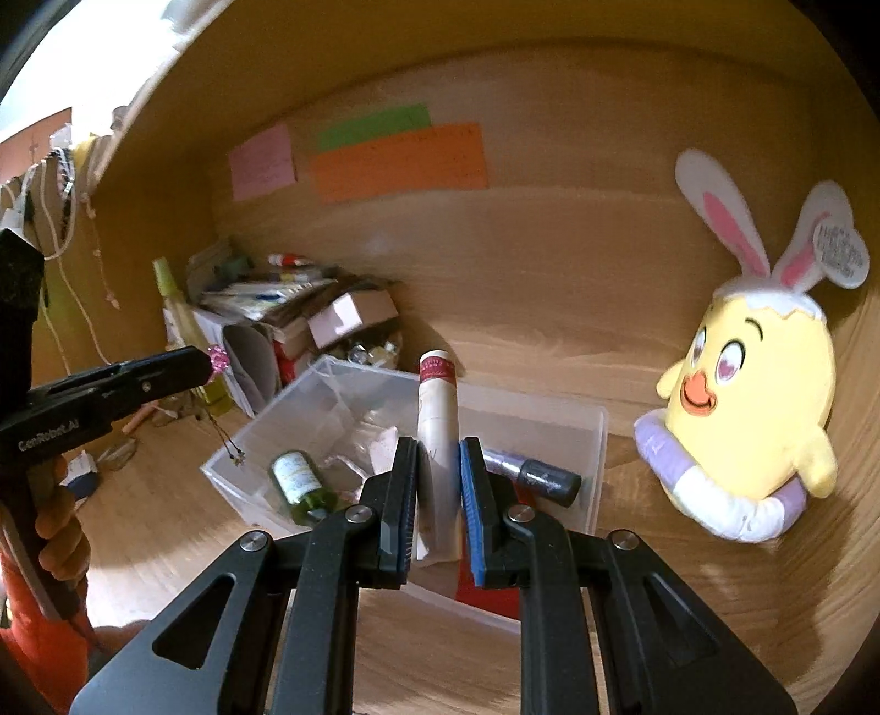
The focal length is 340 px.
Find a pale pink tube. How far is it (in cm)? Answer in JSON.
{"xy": [438, 393], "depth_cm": 13.0}
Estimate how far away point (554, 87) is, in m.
0.20
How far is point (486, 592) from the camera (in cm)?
16.8
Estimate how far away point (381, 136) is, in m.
0.28
